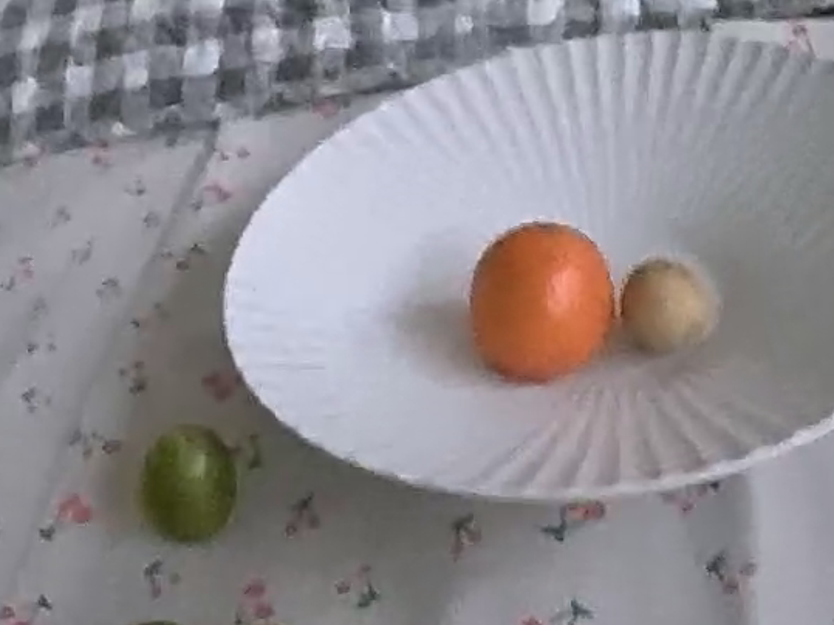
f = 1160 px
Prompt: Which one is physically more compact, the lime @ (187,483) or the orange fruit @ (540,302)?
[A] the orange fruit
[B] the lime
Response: B

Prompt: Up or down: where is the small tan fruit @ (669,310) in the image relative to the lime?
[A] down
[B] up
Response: B

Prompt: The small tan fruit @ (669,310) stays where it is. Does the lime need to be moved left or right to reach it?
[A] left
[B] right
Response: B

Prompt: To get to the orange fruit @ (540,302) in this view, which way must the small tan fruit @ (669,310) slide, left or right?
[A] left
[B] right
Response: A

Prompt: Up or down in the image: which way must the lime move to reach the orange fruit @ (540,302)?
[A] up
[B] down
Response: A

